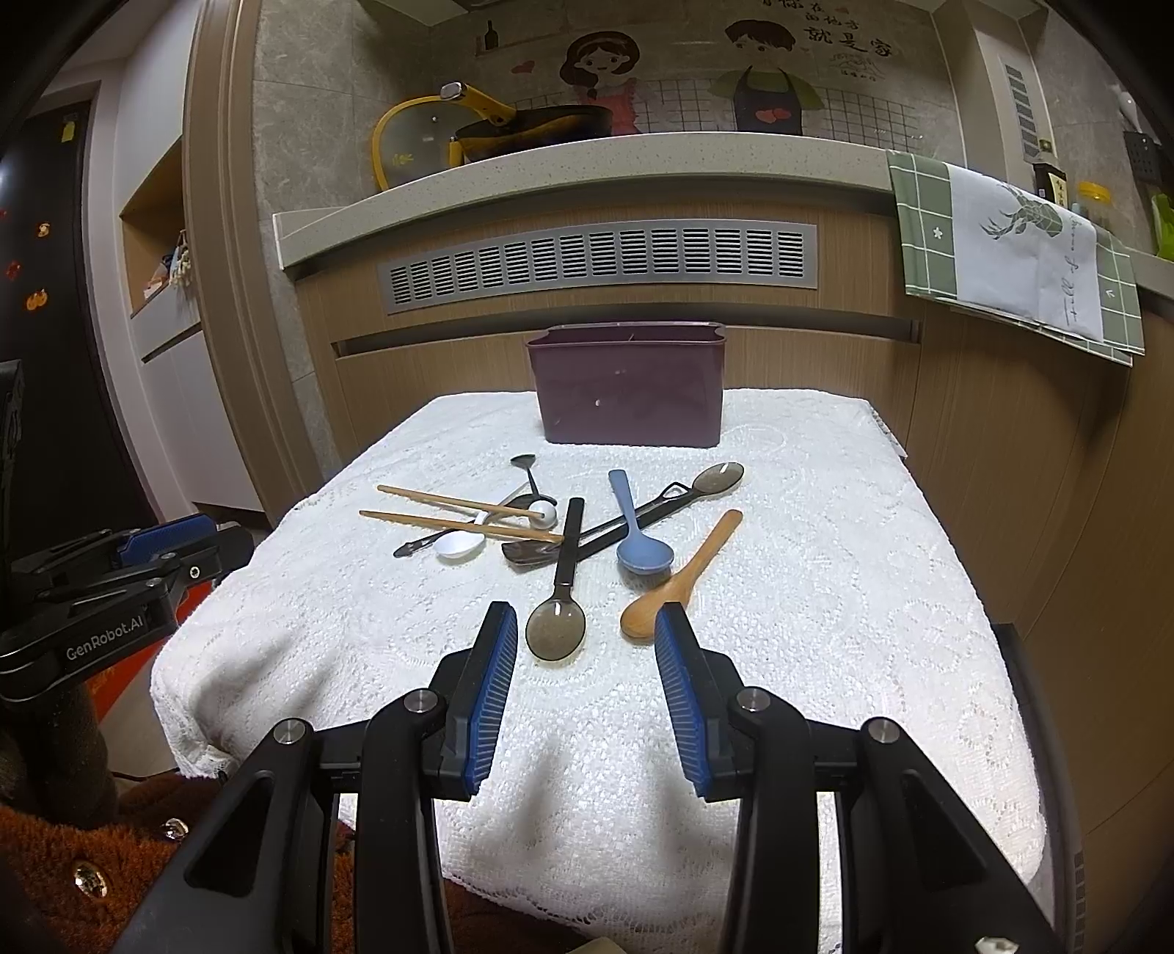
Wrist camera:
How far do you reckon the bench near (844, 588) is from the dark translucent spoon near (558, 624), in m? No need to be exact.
~0.18 metres
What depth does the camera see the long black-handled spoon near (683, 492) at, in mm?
~354 millimetres
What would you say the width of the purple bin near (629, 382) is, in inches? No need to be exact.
~7 inches
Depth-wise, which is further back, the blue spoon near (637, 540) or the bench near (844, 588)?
The blue spoon
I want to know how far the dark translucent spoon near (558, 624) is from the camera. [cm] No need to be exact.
~24 centimetres
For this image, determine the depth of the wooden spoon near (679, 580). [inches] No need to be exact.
~10 inches
